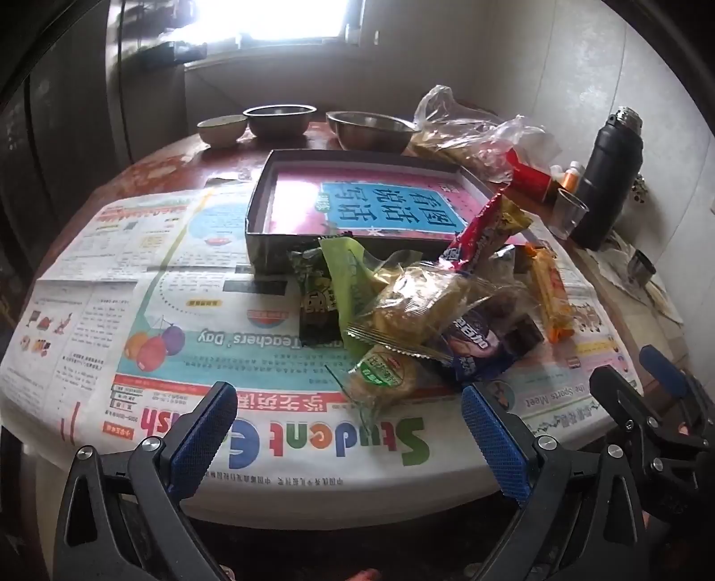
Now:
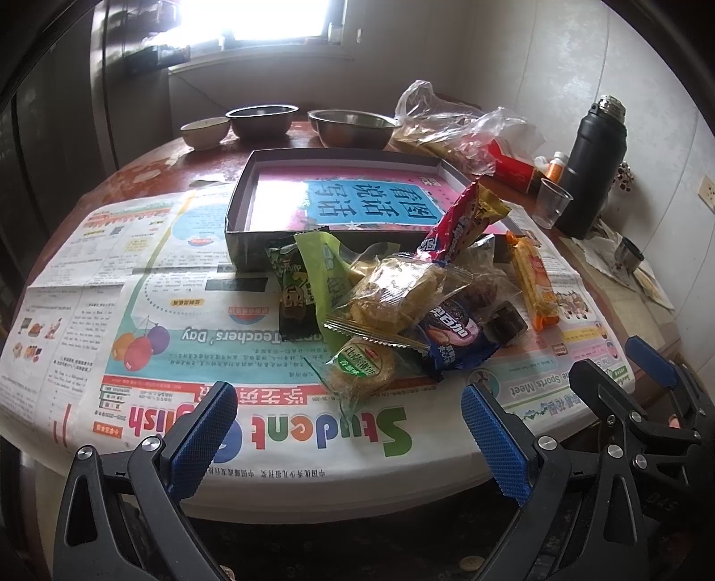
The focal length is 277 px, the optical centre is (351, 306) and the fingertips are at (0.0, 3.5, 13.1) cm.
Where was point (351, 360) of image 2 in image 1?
[374, 369]
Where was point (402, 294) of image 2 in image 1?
[427, 305]
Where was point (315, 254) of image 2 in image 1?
[339, 260]
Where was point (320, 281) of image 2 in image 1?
[344, 288]
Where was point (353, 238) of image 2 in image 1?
[375, 244]
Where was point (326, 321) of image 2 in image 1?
[349, 328]
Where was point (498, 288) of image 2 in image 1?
[517, 300]
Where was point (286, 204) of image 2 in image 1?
[305, 206]
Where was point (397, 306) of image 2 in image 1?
[422, 317]
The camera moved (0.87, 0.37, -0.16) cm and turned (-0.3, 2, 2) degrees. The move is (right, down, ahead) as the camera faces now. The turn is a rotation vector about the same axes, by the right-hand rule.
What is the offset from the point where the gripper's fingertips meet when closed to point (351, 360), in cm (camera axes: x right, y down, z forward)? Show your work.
Same point in image 1: (374, 369)
Lens distortion: small
Corrected for the turn = (374, 369) rotated by (0.3, -2, -2) degrees = (366, 367)
Parallax in x = 366 - 351 = 15 px
Pixels from centre = 366 - 351 = 15 px
Depth = (focal length * move right - pixels from centre * move ahead) / parallax = (277 * 0.87 - 15 * (-0.16)) / 15 = (240.99 - (-2.4)) / 15 = 243.39 / 15 = 16.2 cm
Right of the camera = (x - centre x) * depth / focal length = (351 - 351) * 16.2 / 277 = 0.0 cm
Down from the camera = (y - centre y) * depth / focal length = (360 - 306) * 16.2 / 277 = 3.2 cm
From the fingertips = (right, down, depth) - fingertips = (0.0, 3.2, 16.2) - (0.0, 3.5, 13.1) = (0.0, -0.3, 3.1) cm
Between the fingers? no
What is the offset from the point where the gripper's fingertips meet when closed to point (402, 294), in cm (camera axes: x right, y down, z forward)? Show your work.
Same point in image 1: (427, 305)
Lens distortion: too large to triangulate
Depth ≈ 15.2 cm
Right of the camera = (x - centre x) * depth / focal length = (402 - 351) * 15.2 / 277 = 2.8 cm
Down from the camera = (y - centre y) * depth / focal length = (294 - 306) * 15.2 / 277 = -0.7 cm
From the fingertips = (right, down, depth) - fingertips = (2.8, -0.7, 15.2) - (0.0, 3.5, 13.1) = (2.8, -4.2, 2.1) cm
Between the fingers? no
